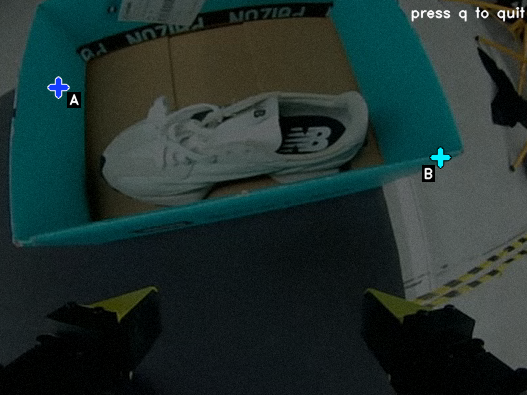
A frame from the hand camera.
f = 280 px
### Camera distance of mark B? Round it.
around 20 cm

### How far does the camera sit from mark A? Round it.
around 26 cm

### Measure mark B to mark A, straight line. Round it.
around 41 cm

